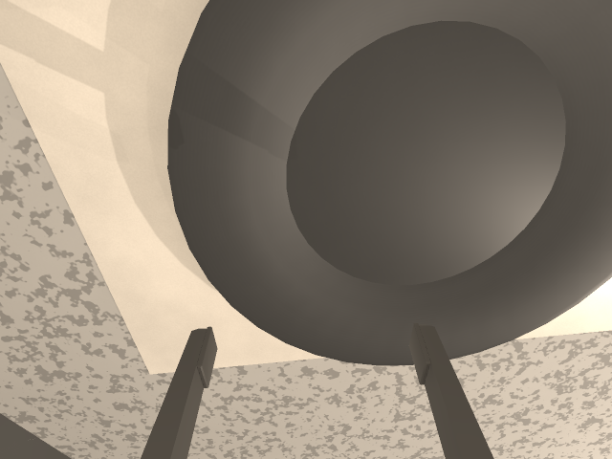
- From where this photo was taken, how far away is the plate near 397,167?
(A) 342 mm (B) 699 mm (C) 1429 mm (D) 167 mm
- D
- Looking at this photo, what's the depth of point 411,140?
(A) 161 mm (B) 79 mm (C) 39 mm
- A
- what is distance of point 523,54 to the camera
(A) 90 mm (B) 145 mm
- B
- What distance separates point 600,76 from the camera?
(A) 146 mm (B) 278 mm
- A
